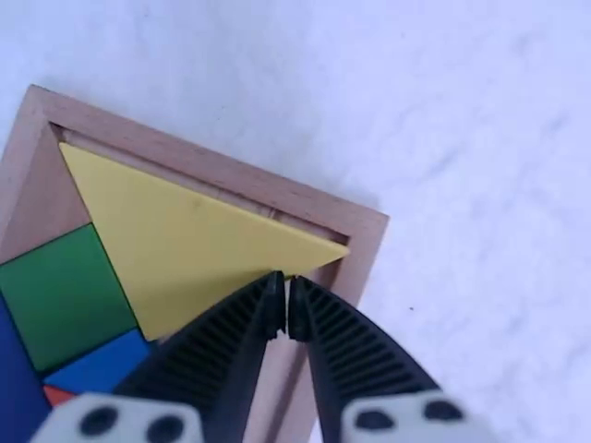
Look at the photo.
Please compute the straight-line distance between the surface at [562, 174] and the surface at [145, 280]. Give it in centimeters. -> My estimate is 13.8 centimeters.
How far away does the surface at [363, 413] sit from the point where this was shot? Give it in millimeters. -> Approximately 72 millimeters.
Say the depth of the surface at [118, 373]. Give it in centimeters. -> About 13.0 centimeters.
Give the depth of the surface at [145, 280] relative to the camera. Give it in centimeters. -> Around 13.2 centimeters.
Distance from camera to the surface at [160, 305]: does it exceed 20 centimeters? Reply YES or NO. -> NO
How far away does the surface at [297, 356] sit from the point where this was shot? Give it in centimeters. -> Around 13.4 centimeters.
